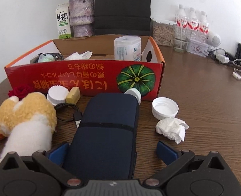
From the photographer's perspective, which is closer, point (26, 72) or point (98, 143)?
point (98, 143)

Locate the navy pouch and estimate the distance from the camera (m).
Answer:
(106,134), 0.128 m

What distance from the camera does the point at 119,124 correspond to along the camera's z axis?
0.139 metres

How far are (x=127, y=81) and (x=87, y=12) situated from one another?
20.64 inches

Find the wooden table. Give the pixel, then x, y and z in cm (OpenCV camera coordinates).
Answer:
[211, 107], at (17.9, 1.4, 21.6)

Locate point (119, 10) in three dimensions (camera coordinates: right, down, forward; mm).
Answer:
(2, -389, 498)

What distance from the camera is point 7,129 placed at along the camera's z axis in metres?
0.115

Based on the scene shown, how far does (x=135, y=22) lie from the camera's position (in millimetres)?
518

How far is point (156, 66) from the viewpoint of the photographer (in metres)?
0.184

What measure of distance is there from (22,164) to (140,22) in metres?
0.605

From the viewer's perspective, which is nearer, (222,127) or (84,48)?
(222,127)

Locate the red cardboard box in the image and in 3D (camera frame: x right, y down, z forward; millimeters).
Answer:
(85,80), at (-57, -30, 211)

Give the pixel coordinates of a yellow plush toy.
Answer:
(27, 114)

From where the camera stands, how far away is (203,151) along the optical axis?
14.3 centimetres

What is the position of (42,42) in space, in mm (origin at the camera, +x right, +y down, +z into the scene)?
(-531, -404, 750)

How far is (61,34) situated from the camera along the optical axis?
60.8 centimetres

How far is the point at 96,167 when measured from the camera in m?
0.100

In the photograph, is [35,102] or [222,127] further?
[222,127]

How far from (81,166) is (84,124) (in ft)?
0.184

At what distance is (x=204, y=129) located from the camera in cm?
17.3

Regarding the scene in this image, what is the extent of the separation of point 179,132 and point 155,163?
0.152 ft

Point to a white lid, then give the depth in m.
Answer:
[165, 108], 0.191 m
